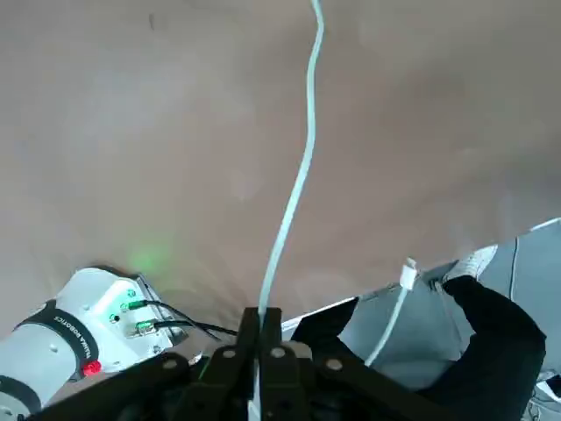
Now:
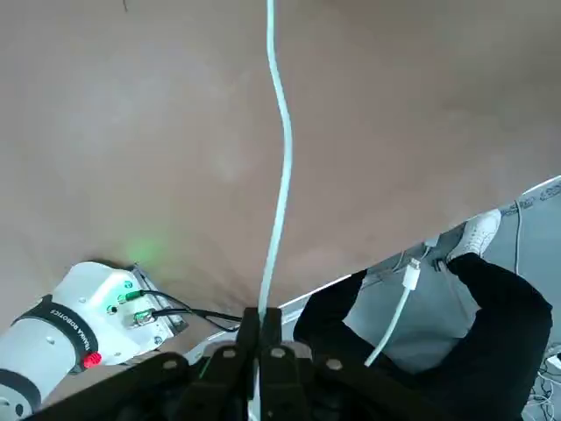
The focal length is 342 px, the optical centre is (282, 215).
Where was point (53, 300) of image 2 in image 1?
[57, 306]
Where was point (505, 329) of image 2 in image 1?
[498, 355]
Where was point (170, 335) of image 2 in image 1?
[169, 345]
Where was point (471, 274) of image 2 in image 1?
[466, 296]
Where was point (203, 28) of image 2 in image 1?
[225, 50]
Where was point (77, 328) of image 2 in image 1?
[80, 336]
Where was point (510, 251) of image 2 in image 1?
[506, 277]
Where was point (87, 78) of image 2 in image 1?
[105, 89]
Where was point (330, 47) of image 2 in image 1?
[348, 77]
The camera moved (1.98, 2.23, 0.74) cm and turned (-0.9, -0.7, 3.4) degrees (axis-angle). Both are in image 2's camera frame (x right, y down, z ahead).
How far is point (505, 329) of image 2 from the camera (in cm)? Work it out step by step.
Same point in image 1: (498, 355)
Lens distortion: small
With the camera's turn undone = (498, 355) rotated by (0.9, 0.7, -3.4) degrees = (510, 337)
Shift in y = 337 − 329 = 8 px, too small to triangulate
Estimated depth ≈ 84.0 cm
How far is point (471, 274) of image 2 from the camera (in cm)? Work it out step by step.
Same point in image 1: (466, 296)
Lens distortion: small
With the camera's turn undone = (466, 296) rotated by (0.9, 0.7, -3.4) degrees = (475, 280)
Shift in y = 280 − 274 = 6 px, too small to triangulate
Estimated depth ≈ 106.8 cm
